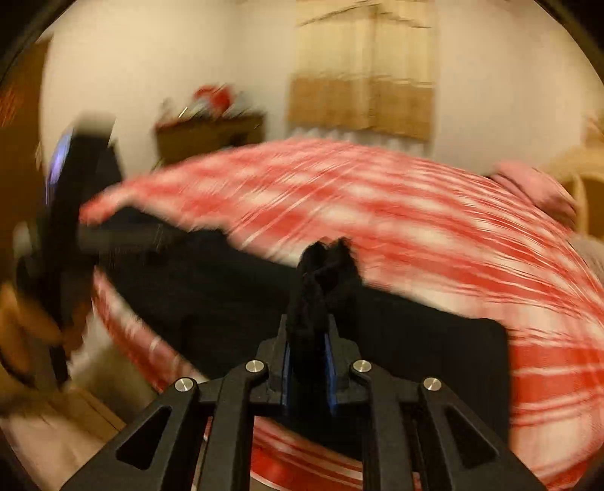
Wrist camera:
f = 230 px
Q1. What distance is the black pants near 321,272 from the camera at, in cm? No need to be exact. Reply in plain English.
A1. It's roughly 16 cm from the lens.

